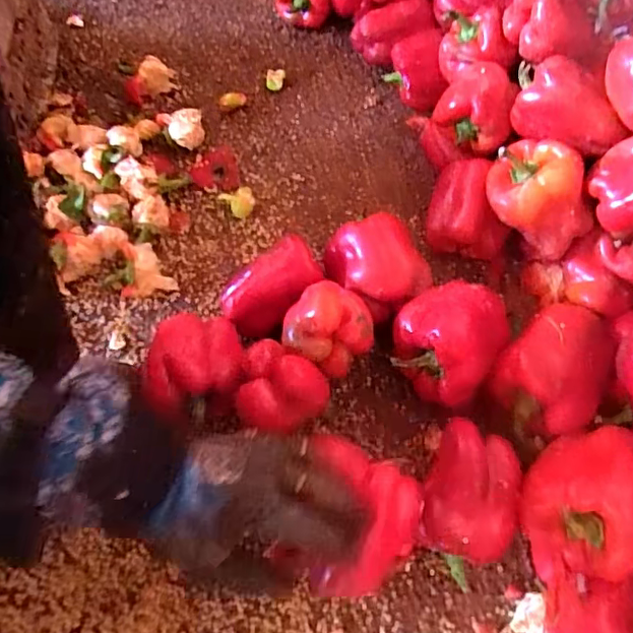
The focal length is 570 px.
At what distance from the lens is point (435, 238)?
659 mm

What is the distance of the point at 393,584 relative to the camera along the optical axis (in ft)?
1.721

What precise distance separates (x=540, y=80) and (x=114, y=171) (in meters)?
0.496

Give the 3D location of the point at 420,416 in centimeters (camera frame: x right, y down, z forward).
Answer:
(10.6, 9.8, 58.8)

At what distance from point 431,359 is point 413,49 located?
1.505 feet

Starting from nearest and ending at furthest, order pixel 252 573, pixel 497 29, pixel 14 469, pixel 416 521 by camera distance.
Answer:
pixel 14 469, pixel 252 573, pixel 416 521, pixel 497 29

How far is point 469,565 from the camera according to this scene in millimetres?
529

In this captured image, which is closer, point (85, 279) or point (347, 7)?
point (85, 279)

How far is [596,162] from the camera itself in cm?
55.6

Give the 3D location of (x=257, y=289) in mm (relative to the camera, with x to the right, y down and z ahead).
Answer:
(-58, -30, 584)

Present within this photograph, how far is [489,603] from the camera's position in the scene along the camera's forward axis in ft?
1.695

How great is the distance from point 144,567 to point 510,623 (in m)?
0.318

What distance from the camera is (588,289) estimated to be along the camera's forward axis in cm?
57.8

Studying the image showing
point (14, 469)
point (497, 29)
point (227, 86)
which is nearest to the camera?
point (14, 469)

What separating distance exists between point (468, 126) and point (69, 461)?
0.508 meters

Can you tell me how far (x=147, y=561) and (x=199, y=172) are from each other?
432 millimetres

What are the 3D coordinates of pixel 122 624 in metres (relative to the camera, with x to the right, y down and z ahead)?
(-0.158, 0.250, 0.521)

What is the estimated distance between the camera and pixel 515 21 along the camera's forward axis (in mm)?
623

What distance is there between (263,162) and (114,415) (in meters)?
0.427

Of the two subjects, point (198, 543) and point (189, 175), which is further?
point (189, 175)

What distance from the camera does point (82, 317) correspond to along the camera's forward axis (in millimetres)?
644

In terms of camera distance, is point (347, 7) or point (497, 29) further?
point (347, 7)

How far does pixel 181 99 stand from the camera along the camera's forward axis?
0.794 m
